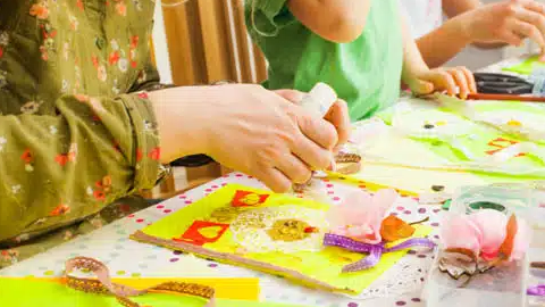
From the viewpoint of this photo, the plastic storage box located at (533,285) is 91 cm away.
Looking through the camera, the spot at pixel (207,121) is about 106 cm away.
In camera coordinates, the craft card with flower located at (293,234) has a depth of 106 cm.
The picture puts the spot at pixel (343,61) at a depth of 150 cm.
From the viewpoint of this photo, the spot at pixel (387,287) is 98 cm away.
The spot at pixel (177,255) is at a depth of 104 cm.
